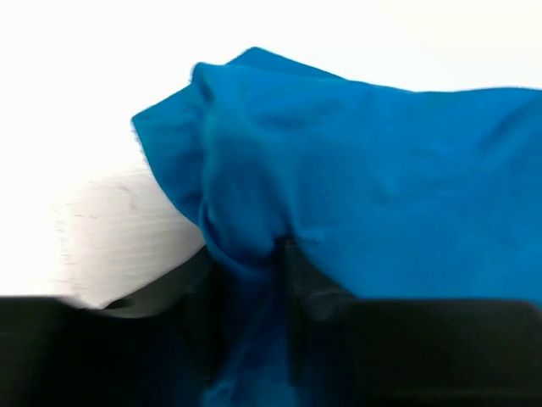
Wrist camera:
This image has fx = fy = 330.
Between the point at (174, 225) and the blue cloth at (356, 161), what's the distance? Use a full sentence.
Taking depth into account, the point at (174, 225) and the blue cloth at (356, 161) are 8.2 cm apart.
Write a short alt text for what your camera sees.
Black gripper fingers close around a bunched blue cloth above a pale surface.
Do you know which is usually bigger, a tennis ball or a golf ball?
A tennis ball.
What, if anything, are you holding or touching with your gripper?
A piece of blue cloth.
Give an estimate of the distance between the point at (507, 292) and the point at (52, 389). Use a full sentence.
The distance separating the point at (507, 292) and the point at (52, 389) is roughly 17.9 cm.
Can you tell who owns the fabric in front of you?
No, I can't tell who owns it.
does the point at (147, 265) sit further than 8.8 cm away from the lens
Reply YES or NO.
YES
